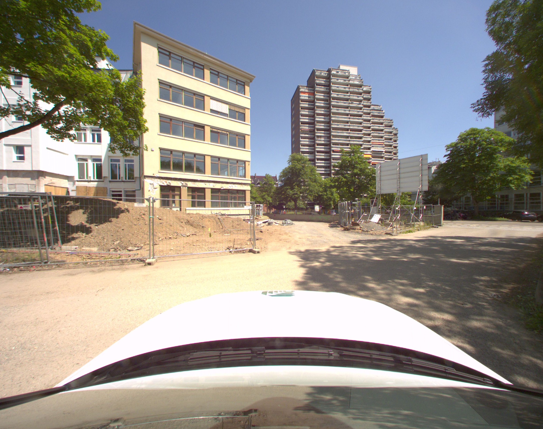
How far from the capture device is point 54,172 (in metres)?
23.9

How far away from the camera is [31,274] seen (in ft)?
16.8

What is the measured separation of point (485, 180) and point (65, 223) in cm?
4707

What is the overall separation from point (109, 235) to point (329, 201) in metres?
50.7

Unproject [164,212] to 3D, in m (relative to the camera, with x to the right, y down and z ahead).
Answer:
(-7.72, -0.06, 14.20)

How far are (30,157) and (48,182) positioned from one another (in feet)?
9.35

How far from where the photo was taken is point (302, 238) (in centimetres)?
1287

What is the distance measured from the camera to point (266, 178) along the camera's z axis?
160ft

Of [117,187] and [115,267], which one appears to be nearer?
[115,267]

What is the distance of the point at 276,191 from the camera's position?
41.0 metres

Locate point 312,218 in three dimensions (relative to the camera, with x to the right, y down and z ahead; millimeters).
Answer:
(5828, 845, 31961)

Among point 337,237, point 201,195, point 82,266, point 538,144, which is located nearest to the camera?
point 82,266

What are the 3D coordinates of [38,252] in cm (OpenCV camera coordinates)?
(-731, 120, 627)

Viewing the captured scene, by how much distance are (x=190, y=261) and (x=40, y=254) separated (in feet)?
14.3

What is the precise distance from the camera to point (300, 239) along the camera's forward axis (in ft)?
41.2

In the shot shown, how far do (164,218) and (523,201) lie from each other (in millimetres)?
54786

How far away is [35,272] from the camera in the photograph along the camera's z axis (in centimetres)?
524

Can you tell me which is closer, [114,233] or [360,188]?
[114,233]

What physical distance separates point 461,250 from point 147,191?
26.0 m

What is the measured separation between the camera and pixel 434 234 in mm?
13431

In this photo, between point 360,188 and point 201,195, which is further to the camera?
point 360,188

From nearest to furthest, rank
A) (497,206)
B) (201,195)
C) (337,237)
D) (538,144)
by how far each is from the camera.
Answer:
1. (538,144)
2. (337,237)
3. (201,195)
4. (497,206)

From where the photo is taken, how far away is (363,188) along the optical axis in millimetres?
28429
